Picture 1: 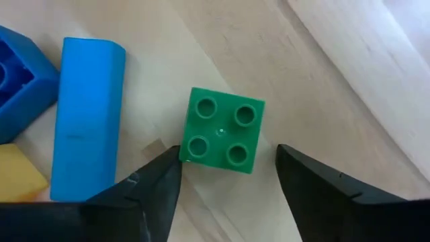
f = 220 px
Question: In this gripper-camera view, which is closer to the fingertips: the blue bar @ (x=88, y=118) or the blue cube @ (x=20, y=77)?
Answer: The blue bar.

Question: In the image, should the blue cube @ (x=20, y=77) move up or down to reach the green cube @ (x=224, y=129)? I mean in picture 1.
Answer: Down.

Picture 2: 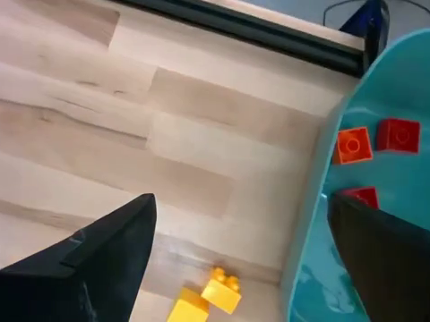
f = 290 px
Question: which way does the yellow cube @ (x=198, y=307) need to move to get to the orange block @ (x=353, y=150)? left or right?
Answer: Right.

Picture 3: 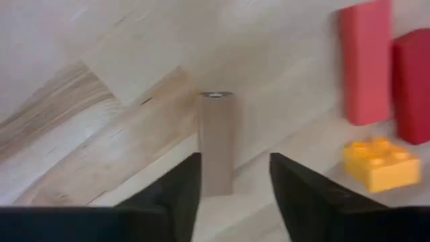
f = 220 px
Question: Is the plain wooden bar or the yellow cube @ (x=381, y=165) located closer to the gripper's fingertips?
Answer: The plain wooden bar.

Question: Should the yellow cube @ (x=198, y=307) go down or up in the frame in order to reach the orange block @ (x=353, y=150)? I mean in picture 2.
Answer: Up.

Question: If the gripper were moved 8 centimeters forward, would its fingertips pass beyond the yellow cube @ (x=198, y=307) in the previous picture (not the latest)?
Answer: No.

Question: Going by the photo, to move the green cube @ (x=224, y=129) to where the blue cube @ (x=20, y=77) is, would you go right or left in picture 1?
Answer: Left.

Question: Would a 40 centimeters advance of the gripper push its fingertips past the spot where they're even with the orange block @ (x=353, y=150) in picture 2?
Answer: Yes.

